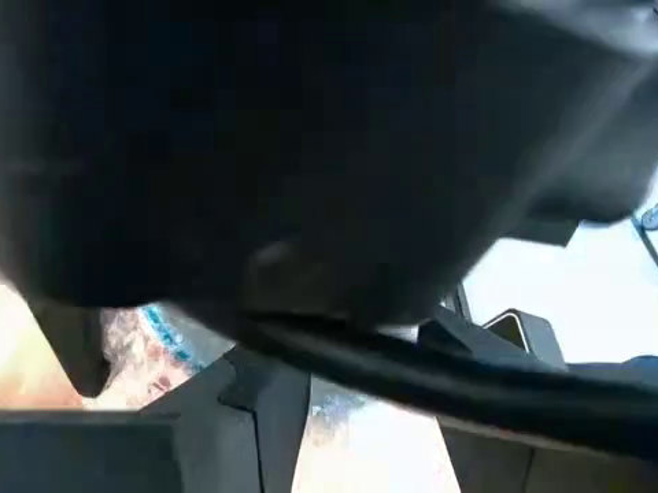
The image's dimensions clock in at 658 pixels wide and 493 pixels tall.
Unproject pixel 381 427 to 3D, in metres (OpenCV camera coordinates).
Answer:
(0.025, 0.085, 0.207)

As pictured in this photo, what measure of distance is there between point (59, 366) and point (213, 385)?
135 mm

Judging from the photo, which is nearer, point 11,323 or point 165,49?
point 165,49

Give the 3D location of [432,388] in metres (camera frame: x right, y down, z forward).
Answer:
(0.013, 0.018, 0.056)

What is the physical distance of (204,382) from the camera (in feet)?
0.22

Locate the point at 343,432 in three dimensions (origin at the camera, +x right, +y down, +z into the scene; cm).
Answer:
(0.6, 8.3, 19.8)

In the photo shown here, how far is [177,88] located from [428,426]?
21.6cm

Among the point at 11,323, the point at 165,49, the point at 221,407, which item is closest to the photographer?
the point at 165,49

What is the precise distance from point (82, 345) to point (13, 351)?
44 millimetres

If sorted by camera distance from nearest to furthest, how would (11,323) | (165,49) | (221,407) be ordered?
(165,49) < (221,407) < (11,323)

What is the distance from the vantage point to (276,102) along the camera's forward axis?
40 millimetres

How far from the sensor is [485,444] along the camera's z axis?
0.07 meters

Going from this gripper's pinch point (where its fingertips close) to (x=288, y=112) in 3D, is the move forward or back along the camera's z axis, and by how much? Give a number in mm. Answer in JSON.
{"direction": "back", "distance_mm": 69}

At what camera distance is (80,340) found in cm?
14.2

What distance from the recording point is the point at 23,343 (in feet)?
0.55

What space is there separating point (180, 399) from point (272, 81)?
45 millimetres

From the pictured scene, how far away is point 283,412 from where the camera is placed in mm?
75

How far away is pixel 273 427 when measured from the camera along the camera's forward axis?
2.69 inches

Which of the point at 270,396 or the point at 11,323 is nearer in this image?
the point at 270,396

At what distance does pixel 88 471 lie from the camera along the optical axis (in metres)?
0.03

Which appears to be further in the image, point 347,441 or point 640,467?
point 347,441

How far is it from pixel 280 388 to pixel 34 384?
0.14 metres

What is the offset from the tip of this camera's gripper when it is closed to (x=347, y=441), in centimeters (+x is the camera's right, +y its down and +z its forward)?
(-0.1, 6.7, 8.7)

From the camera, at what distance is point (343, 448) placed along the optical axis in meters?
0.19

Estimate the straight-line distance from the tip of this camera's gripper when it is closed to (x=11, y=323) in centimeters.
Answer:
14.6

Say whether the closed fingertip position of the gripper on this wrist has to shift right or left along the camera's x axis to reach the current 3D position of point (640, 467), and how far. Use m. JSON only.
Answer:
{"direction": "right", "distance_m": 0.021}

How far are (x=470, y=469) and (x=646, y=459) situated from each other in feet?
0.14
